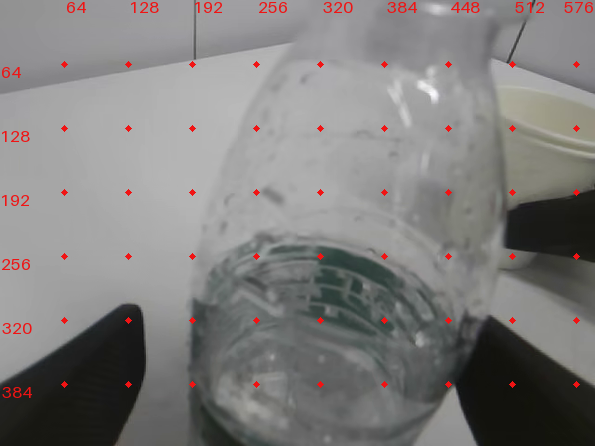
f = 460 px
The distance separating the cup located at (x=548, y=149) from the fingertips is 16.9 cm.
